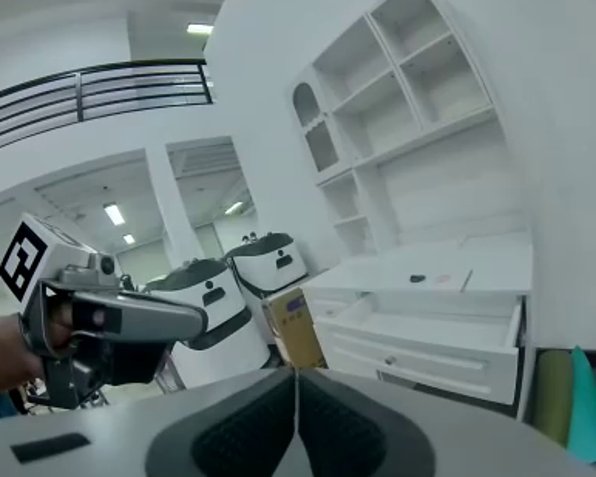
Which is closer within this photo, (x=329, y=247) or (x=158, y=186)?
(x=329, y=247)

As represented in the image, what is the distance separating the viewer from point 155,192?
207.6 cm

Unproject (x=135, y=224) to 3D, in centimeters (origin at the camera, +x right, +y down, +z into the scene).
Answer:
(-302.2, -28.9, 380.6)

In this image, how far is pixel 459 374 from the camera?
403 mm

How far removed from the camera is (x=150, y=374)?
0.17m

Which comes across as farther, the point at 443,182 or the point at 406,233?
the point at 406,233

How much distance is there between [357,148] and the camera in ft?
4.02

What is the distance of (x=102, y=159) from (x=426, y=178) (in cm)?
277.3

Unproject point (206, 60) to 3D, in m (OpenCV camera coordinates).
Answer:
(-1.209, -2.381, 2.584)

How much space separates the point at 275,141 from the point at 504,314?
199.8 cm

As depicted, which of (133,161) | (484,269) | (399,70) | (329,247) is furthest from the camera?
(133,161)

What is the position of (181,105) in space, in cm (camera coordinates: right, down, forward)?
(-132.6, -153.8, 232.3)

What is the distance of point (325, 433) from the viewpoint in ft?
0.24

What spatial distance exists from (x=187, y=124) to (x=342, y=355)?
271.1cm

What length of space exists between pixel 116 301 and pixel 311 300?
3.606 ft

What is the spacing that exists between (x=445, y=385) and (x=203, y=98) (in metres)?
3.50

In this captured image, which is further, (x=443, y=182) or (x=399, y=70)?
(x=443, y=182)

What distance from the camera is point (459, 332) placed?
0.58 metres

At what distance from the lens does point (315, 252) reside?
202.8cm

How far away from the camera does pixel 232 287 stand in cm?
151.6

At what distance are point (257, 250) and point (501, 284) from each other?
1526 mm

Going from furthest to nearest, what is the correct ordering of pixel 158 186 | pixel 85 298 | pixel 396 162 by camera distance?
pixel 158 186, pixel 396 162, pixel 85 298

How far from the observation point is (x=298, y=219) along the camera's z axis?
2078mm
